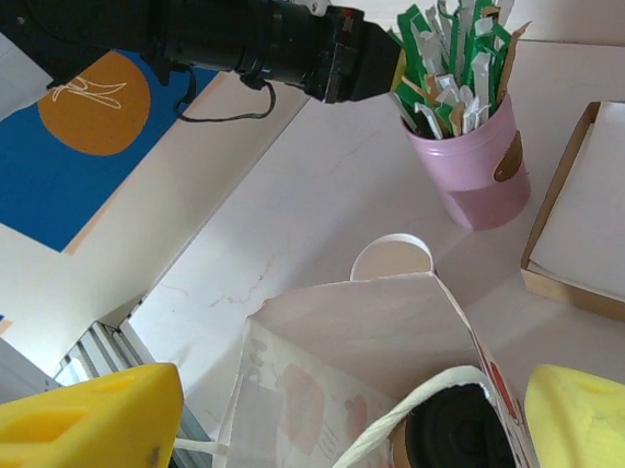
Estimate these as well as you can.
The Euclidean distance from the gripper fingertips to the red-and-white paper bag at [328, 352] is 205 millimetres.
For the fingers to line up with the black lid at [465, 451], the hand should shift 77 millimetres to the right.
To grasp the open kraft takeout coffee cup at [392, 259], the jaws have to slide right.
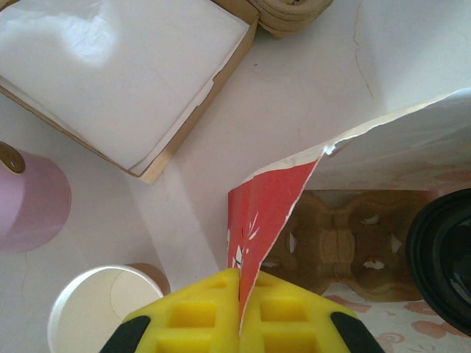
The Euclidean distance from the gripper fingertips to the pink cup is 235 millimetres.
